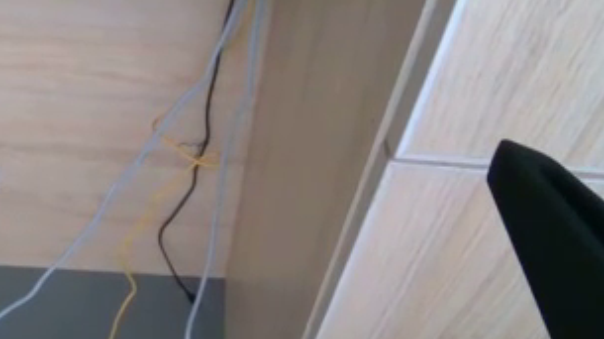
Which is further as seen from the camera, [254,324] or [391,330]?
[254,324]

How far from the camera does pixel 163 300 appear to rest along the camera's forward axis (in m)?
1.198

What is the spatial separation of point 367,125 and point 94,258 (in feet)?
3.086

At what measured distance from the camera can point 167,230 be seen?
1.150m

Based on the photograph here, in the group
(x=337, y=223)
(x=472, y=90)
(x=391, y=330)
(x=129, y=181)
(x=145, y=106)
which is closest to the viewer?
(x=472, y=90)

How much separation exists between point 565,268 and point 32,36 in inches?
34.48

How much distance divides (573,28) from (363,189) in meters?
0.133

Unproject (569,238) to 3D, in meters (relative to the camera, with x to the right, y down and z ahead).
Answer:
(0.041, 0.011, 0.112)

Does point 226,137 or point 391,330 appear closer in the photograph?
point 391,330

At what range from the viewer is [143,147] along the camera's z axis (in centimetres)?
101.7

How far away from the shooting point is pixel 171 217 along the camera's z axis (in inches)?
44.47

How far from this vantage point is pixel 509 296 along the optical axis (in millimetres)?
455

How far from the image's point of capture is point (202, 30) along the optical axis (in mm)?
881

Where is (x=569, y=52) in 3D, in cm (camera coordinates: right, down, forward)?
(11.5, -5.1, 31.5)

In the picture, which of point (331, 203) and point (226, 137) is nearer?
point (331, 203)

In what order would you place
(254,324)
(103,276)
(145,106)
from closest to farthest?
(254,324), (145,106), (103,276)

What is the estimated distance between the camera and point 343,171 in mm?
424

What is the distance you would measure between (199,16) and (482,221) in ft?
1.876

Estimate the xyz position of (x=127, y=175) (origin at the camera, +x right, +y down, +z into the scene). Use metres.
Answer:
(-0.282, 0.010, 1.057)

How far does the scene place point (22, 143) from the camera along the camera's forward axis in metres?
0.993

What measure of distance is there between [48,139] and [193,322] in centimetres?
41.9

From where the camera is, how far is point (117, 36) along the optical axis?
34.50 inches

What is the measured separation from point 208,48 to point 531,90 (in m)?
0.629
